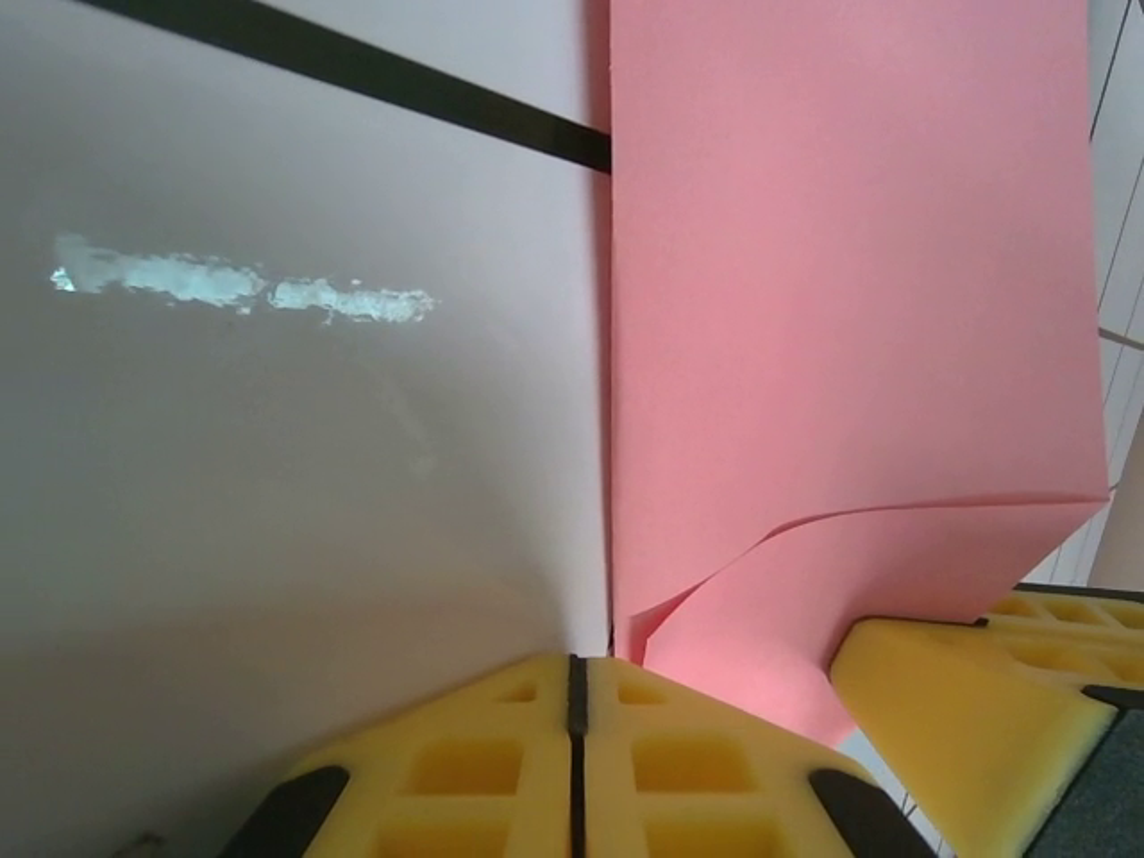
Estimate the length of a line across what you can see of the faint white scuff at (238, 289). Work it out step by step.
Physical size ≈ 2.9 cm
Opposite edges: (56, 261), (422, 318)
Size in pixels = sqrt((422 - 56)^2 + (318 - 261)^2) = 370 px
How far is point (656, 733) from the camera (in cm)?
7.1
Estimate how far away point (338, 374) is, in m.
0.063
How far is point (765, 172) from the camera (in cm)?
9.0
